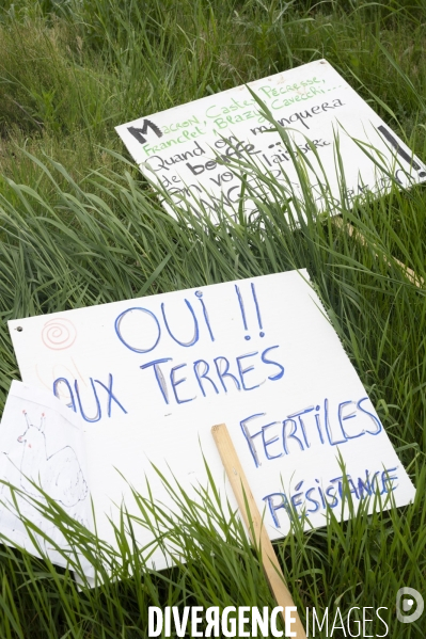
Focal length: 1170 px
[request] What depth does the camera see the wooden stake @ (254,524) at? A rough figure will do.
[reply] About 7 feet.
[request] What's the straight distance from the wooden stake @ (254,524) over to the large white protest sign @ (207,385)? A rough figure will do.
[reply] About 1 foot.
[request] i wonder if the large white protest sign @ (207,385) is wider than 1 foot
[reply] Yes.
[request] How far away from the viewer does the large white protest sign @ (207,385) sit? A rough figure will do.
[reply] About 8 feet.
